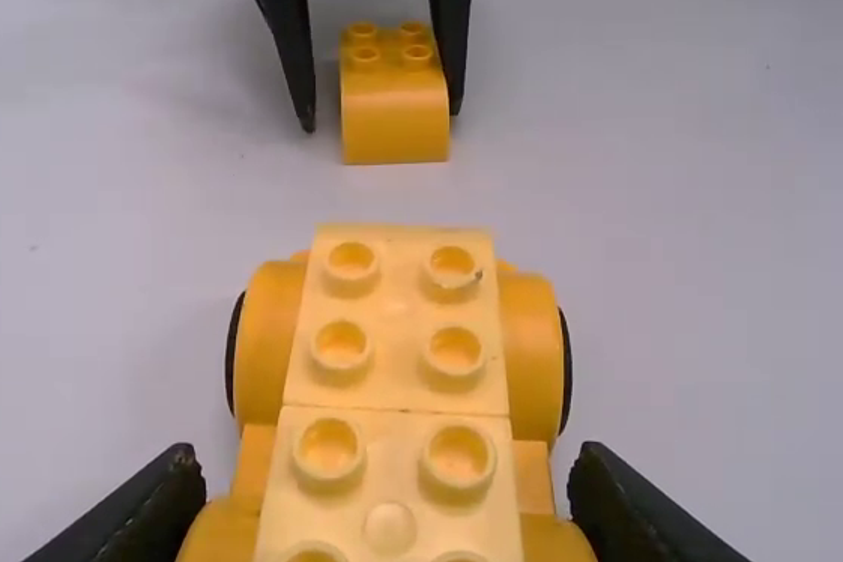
how much do i slide the jaws over and up or down so they're lined up on the car at <395, 329>
Pointing the fingers straight at the car at <395, 329> calls for a shift of 3 mm to the right and 25 mm up.
Give the along-axis distance from the fingertip plane to the car at <395, 329>.
In the gripper's forward direction, the gap from the tips to the car at <395, 329> measures 5 mm.
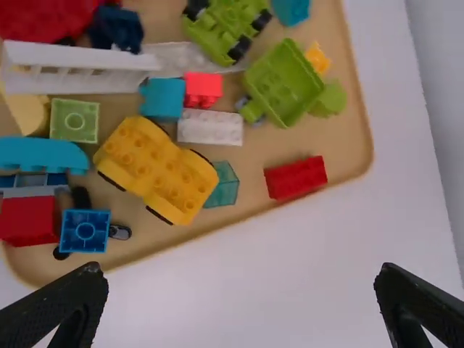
Give the along-axis distance from the fingertip plane to the white brick at <210, 127>.
In the gripper's forward direction, the gap from the tips to the white brick at <210, 127> measures 191 mm.
